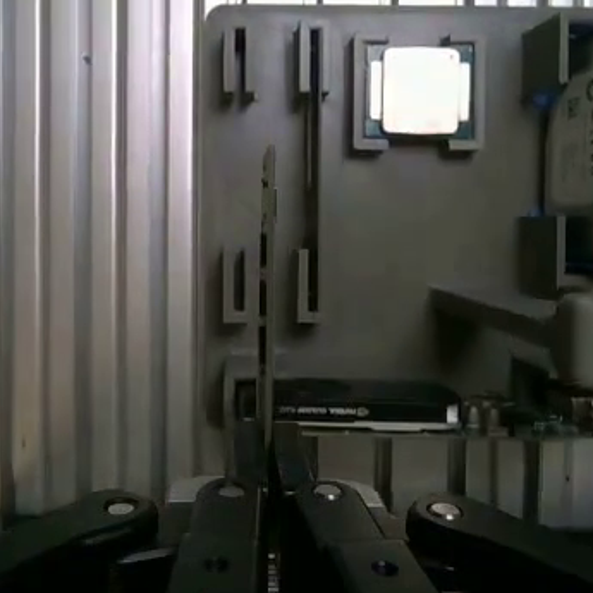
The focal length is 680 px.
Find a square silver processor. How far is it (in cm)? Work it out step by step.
Position in the image: (418, 88)
Endpoints: (368, 91), (470, 91)
Size in pixels = 470 − 368 = 102 px
Actual size ≈ 5.0 cm
Depth = focal length × actual size / size in pixels = 680 × 5.0 / 102 = 33.3 cm
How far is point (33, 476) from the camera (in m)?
0.354
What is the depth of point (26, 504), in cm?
35.3
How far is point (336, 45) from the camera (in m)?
0.341
